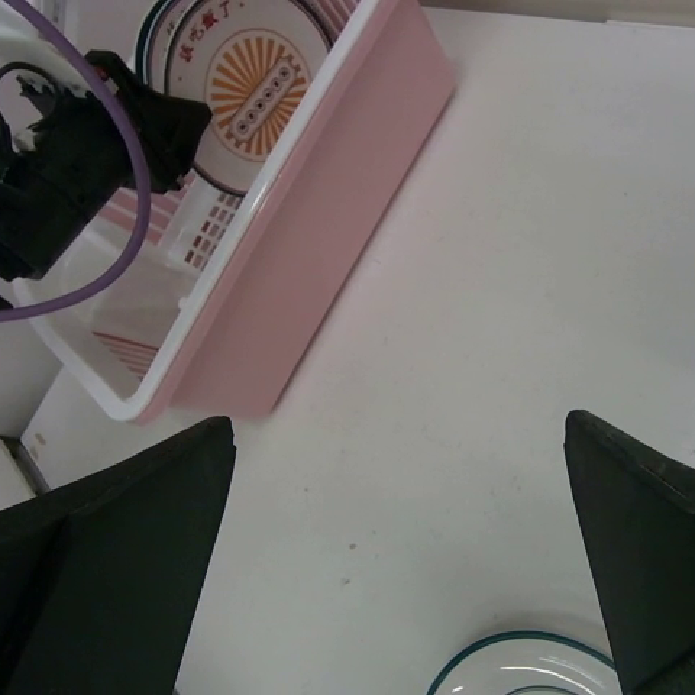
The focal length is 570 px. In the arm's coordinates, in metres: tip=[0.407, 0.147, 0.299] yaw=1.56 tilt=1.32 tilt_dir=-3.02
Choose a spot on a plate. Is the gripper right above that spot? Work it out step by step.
Plate: pixel (513, 662)
Spot straight below the gripper: (609, 529)
Error right in the picture ~ -0.071 m
Error up in the picture ~ -0.079 m
Picture right, in the arm's axes = (cos(yaw), sin(yaw)) = (cos(1.56), sin(1.56)) = (0.011, 1.000)
Picture up, in the arm's axes = (-sin(yaw), cos(yaw)) = (-1.000, 0.011)
Move = error right * picture right + error up * picture up = -0.071 * (0.011, 1.000) + (-0.079) * (-1.000, 0.011) = (0.078, -0.072) m
New position = tip + move = (0.407, 0.147) + (0.078, -0.072) = (0.485, 0.075) m
Length of the move = sqrt(0.078**2 + (-0.072)**2) = 0.106 m
Lined up (within 0.02 m)? 0.106 >= 0.02, so no
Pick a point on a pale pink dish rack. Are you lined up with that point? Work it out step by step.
Pale pink dish rack: pixel (207, 333)
Spot straight below the gripper: (609, 529)
Error right in the picture ~ -0.247 m
Error up in the picture ~ 0.144 m
Picture right, in the arm's axes = (cos(yaw), sin(yaw)) = (cos(1.56), sin(1.56)) = (0.011, 1.000)
Picture up, in the arm's axes = (-sin(yaw), cos(yaw)) = (-1.000, 0.011)
Move = error right * picture right + error up * picture up = -0.247 * (0.011, 1.000) + 0.144 * (-1.000, 0.011) = (-0.147, -0.245) m
New position = tip + move = (0.407, 0.147) + (-0.147, -0.245) = (0.260, -0.098) m
Length of the move = sqrt((-0.147)**2 + (-0.245)**2) = 0.286 m
Lined up (within 0.02 m)? 0.286 >= 0.02, so no
